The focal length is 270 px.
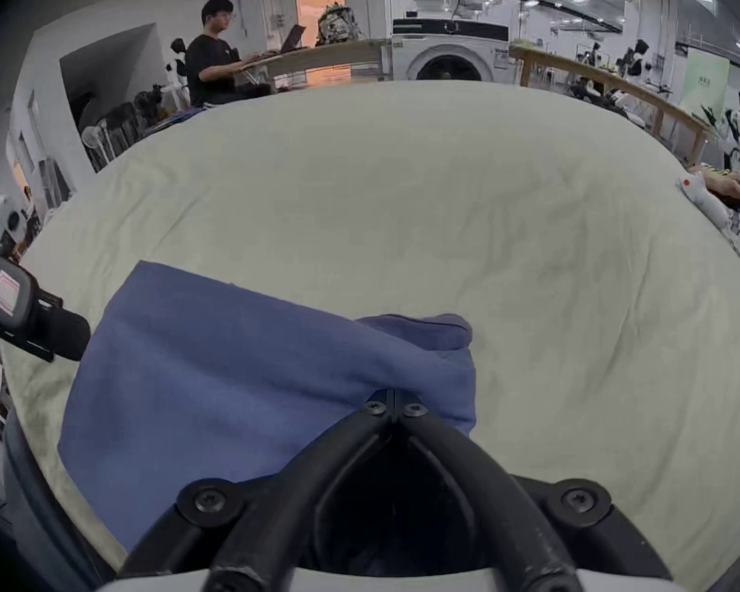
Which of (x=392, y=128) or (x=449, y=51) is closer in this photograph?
(x=392, y=128)

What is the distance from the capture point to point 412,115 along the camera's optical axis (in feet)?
1.222

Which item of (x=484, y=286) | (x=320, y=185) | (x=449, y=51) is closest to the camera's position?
(x=484, y=286)

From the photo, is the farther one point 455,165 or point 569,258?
point 455,165

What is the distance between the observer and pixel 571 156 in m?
0.258

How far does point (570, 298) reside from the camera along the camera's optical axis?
140mm

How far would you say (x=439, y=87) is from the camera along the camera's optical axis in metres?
0.570

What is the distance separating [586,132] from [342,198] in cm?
51.6

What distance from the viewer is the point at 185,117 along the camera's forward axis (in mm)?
743

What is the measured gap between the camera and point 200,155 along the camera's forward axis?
0.384 meters

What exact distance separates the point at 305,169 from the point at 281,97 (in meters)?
0.701

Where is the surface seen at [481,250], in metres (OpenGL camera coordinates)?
(0.076, 0.031, -0.170)

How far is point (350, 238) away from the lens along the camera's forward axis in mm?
191

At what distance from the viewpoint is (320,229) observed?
0.658 ft

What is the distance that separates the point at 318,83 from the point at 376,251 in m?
1.966

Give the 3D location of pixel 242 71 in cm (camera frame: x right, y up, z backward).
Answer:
(-83.5, 134.5, -112.4)

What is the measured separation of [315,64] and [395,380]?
5.800 ft

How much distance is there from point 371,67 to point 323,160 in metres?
1.507

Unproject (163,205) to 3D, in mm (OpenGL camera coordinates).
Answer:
(-287, 116, -281)

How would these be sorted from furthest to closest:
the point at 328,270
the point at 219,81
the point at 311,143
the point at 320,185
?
the point at 219,81 → the point at 311,143 → the point at 320,185 → the point at 328,270

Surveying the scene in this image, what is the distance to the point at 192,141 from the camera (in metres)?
0.471

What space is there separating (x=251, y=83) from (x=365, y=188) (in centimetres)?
203.1

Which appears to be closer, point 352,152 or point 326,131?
point 352,152
